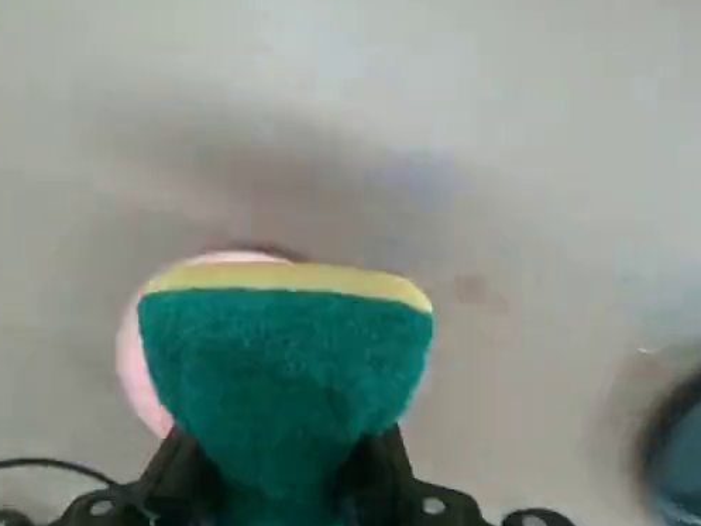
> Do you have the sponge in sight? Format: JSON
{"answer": true}
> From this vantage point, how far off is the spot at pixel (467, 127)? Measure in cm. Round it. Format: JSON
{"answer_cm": 33}
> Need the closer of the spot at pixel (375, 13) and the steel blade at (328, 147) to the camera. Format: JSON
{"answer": null}
